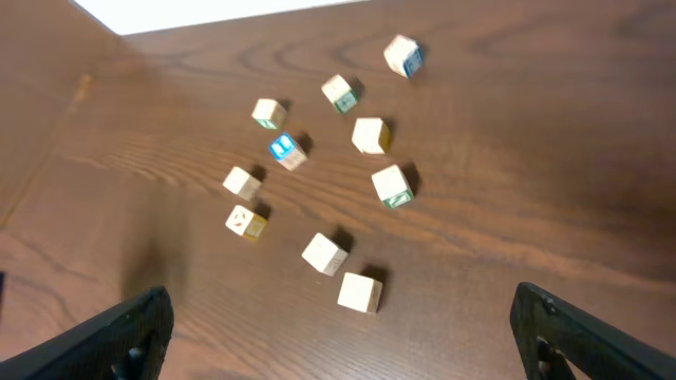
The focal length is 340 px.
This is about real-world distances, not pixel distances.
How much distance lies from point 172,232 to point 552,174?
0.49 meters

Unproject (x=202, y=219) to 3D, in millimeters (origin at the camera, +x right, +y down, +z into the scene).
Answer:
(-191, 44, 493)

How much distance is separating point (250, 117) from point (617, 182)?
45.4 centimetres

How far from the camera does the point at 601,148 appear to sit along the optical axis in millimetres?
304

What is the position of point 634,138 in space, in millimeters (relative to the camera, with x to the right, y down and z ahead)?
(261, -44, 296)

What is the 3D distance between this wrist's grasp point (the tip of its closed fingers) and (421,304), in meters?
0.25

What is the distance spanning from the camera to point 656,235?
26.5 cm

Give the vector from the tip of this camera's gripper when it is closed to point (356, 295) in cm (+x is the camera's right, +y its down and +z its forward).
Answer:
(2.0, 6.5, 22.6)

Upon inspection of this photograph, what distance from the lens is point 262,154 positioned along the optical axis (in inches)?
19.21

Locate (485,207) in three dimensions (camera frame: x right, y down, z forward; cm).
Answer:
(14.5, 1.8, 32.9)

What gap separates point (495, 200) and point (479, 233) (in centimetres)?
3.7

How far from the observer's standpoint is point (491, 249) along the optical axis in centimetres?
31.2

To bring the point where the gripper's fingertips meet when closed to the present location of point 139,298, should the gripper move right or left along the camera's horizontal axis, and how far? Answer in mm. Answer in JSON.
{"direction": "left", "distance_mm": 47}

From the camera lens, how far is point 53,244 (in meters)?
0.64

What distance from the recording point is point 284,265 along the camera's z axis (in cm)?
40.3

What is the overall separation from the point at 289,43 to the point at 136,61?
17.58 inches

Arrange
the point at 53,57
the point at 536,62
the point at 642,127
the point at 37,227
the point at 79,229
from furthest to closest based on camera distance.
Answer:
the point at 53,57, the point at 37,227, the point at 79,229, the point at 536,62, the point at 642,127

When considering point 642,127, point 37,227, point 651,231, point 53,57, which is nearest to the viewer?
point 651,231

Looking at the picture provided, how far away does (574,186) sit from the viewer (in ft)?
0.99

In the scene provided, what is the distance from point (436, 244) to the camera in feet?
1.10

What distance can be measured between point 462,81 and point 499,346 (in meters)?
0.28

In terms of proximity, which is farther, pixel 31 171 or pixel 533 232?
pixel 31 171

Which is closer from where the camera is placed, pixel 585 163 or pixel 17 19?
pixel 585 163

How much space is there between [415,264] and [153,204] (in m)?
0.44

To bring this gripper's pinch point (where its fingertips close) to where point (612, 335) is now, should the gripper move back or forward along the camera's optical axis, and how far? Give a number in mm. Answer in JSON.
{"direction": "back", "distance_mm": 29}

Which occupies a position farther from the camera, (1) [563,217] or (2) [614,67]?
(2) [614,67]

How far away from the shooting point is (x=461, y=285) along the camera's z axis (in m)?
0.31
